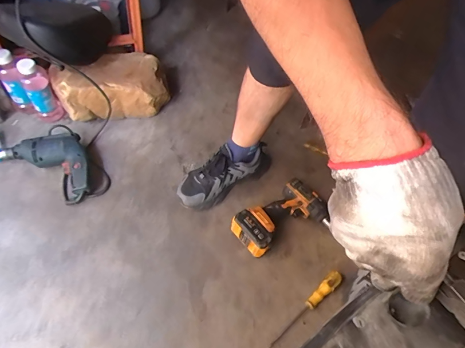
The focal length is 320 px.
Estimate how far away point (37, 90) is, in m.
0.87
